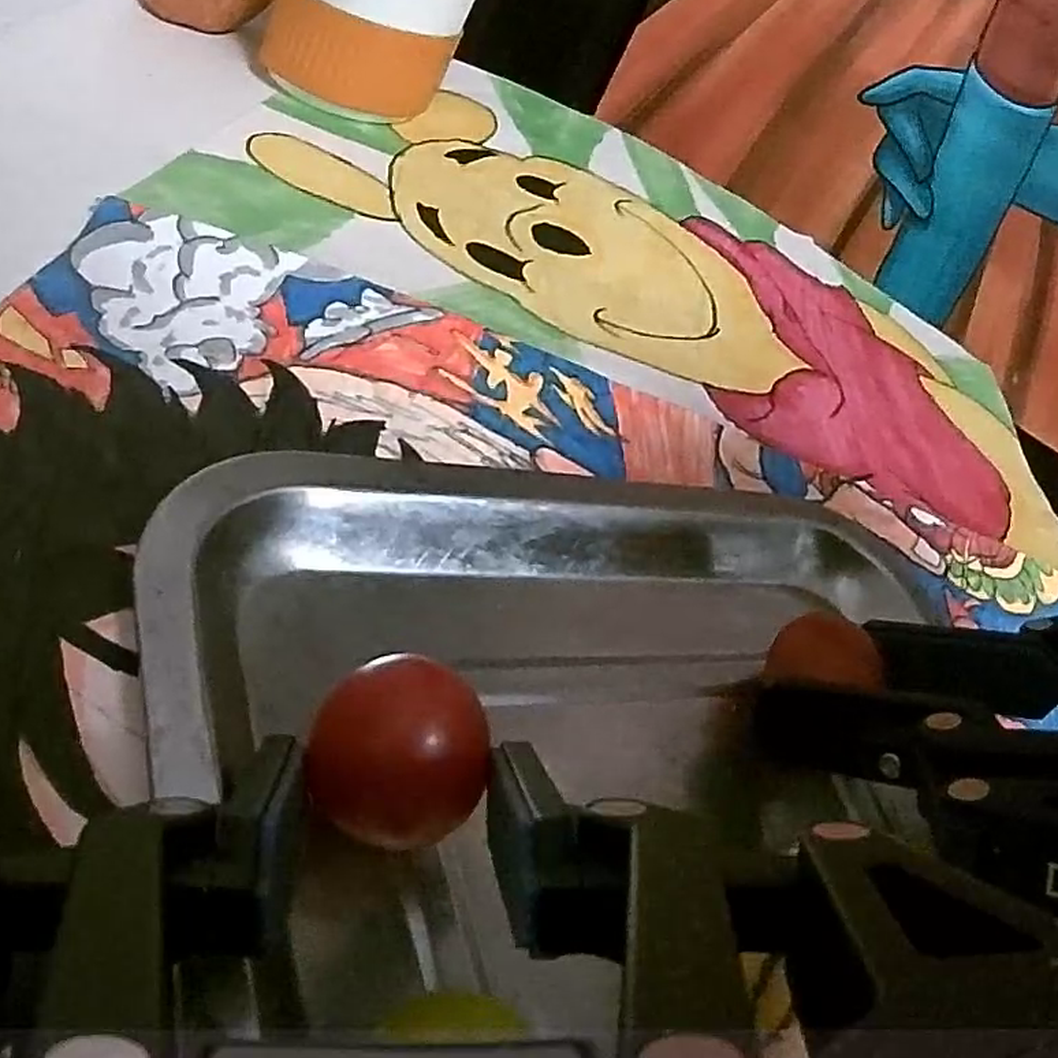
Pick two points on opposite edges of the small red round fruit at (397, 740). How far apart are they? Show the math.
True size ≈ 3.1 cm
Edge pixels: (389, 849), (404, 654)
Apparent size = √((404 - 389)² + (849 - 654)²) = 196 px
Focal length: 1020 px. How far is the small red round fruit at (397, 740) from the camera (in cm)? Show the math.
Depth = focal length × true size / apparent size = 1020 × 3.1 / 196 = 16.1 cm
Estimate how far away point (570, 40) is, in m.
0.64
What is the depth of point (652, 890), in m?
0.09
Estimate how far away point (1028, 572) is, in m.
0.28
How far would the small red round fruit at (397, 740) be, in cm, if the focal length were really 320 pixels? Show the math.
Depth = focal length × true size / apparent size = 320 × 3.1 / 196 = 5.1 cm
